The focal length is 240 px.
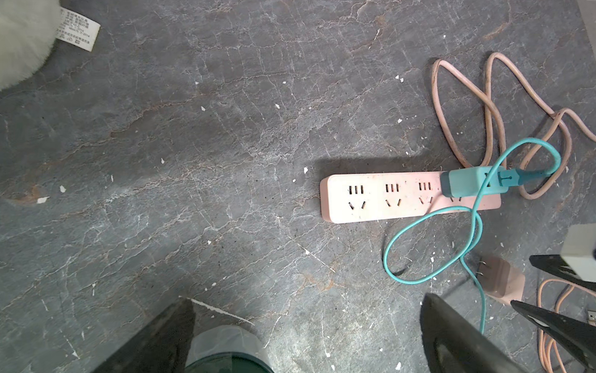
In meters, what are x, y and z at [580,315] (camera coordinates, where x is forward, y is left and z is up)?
(0.349, -0.411, -0.176)

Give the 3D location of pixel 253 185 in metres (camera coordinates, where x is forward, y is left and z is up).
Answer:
(0.239, 0.043, 0.001)

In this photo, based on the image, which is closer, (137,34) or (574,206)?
(137,34)

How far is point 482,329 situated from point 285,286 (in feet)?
0.84

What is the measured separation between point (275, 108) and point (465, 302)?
0.31m

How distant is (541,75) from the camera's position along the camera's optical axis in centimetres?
37.9

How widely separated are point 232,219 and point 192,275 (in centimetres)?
5.5

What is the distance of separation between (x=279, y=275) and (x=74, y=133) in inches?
8.15

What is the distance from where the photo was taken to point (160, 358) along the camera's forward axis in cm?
8.1

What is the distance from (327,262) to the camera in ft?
0.83

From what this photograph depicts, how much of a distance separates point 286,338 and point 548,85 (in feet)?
1.76

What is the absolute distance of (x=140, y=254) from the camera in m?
0.21

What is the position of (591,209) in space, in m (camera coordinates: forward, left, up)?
(0.381, -0.478, -0.035)

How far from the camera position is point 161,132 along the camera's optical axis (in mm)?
221

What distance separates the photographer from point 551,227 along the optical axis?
0.35m

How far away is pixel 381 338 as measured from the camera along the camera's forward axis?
26.2cm

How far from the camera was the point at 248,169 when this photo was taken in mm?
239

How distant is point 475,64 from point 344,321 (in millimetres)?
373

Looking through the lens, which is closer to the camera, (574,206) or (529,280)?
(529,280)

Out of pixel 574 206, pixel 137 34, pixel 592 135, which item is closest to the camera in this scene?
pixel 137 34

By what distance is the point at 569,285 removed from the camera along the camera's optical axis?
0.35 metres

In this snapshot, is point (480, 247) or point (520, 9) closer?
point (480, 247)

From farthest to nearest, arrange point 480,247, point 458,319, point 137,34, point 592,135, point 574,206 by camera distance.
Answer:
point 592,135 → point 574,206 → point 480,247 → point 137,34 → point 458,319
